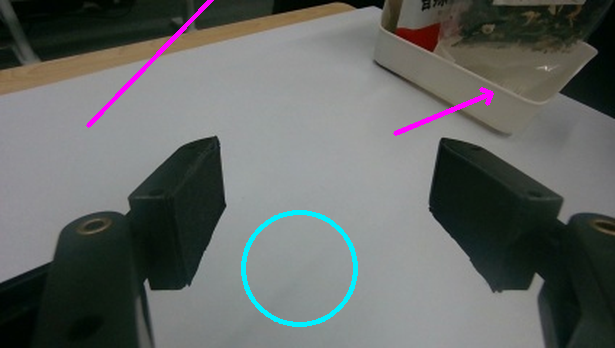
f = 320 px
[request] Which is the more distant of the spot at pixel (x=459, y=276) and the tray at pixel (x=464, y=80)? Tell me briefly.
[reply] The tray at pixel (x=464, y=80), I'd say.
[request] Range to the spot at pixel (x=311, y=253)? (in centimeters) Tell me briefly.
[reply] I'd say 22.2 centimeters.
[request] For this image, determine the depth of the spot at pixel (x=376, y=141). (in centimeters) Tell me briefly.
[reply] The spot at pixel (x=376, y=141) sits about 32.6 centimeters away.
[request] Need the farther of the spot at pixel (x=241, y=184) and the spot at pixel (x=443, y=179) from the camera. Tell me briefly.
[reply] The spot at pixel (x=241, y=184) is more distant.
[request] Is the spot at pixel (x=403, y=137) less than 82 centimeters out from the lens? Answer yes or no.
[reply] Yes.
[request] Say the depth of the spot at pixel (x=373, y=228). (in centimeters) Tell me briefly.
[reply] About 24.7 centimeters from the camera.
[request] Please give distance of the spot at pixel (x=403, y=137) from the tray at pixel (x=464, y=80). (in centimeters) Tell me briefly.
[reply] ~11.0 centimeters
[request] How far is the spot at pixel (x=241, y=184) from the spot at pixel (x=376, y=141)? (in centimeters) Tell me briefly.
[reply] 15.0 centimeters
